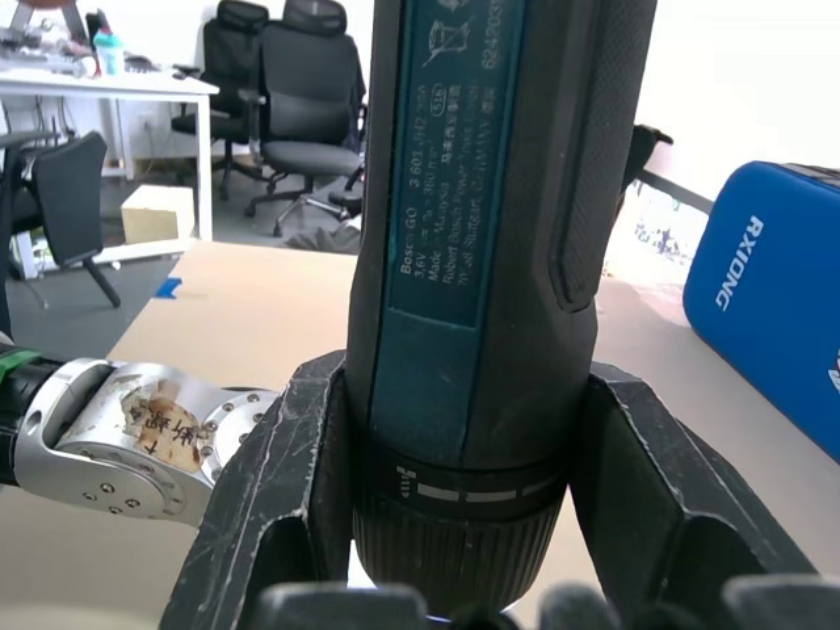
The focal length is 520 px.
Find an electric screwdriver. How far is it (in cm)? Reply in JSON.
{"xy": [503, 99], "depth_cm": 5.7}
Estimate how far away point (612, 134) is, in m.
0.06
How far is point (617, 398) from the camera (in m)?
0.07
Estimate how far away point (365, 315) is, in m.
0.07
